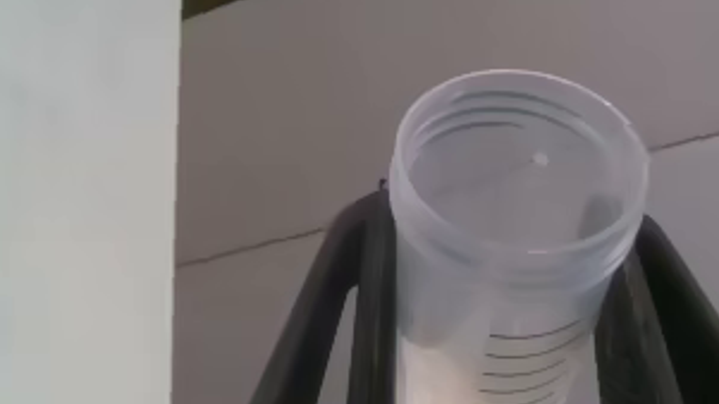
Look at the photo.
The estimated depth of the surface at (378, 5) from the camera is 124.3 centimetres.
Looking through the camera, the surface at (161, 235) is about 43.8 centimetres away.
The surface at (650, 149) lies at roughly 108.2 centimetres from the camera.
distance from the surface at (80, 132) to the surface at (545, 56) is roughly 86.8 centimetres
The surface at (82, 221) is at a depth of 38.5 centimetres.
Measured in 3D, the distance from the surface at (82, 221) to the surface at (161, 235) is 5.9 centimetres.
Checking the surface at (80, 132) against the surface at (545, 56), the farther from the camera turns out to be the surface at (545, 56).
